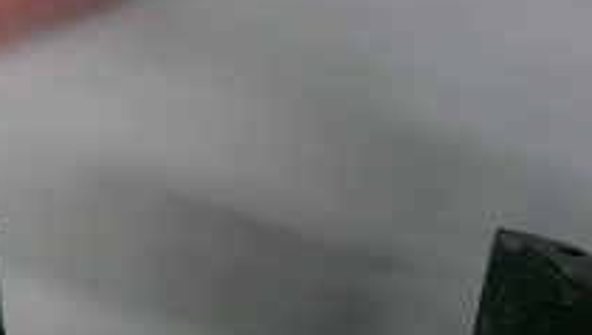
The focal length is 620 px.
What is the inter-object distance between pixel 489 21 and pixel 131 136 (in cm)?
8.5

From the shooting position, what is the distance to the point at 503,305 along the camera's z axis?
0.312 feet

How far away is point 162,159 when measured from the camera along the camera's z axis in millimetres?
141

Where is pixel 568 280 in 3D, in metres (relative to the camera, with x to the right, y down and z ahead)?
(0.033, 0.014, 0.081)

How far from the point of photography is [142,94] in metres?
0.142

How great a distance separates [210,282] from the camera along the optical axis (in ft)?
0.454

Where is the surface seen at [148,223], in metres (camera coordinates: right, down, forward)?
(-0.034, 0.013, 0.139)

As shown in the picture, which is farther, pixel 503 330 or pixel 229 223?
pixel 229 223

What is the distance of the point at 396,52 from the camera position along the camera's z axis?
0.150 meters

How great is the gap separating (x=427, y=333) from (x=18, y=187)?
0.100 meters

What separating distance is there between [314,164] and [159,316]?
1.96 inches

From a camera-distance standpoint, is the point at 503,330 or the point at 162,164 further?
the point at 162,164

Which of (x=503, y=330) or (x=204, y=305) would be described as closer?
(x=503, y=330)

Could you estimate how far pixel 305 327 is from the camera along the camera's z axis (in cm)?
13.9

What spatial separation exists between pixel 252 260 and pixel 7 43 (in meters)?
0.078

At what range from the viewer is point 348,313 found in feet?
0.461

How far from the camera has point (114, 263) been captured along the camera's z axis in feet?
0.448

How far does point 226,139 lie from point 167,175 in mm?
16

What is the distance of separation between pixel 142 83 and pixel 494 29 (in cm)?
8.1

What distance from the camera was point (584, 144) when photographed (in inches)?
5.96

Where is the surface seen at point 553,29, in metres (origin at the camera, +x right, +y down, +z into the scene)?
(0.056, -0.030, 0.154)
